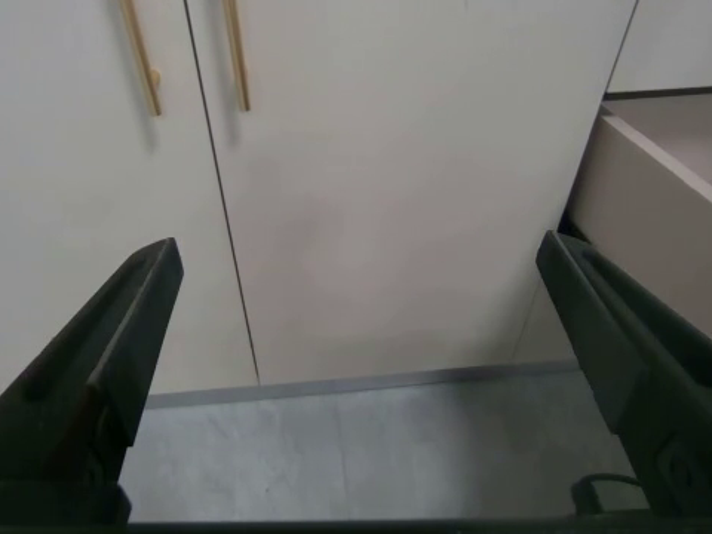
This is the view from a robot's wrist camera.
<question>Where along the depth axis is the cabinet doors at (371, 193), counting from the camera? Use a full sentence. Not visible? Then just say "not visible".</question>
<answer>The cabinet doors at (371, 193) lies at roughly 527 millimeters from the camera.</answer>
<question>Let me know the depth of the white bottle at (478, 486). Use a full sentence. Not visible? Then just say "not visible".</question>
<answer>not visible</answer>
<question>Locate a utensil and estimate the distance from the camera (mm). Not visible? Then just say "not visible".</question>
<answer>not visible</answer>
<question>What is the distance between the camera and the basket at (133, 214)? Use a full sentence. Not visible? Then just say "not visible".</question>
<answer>not visible</answer>
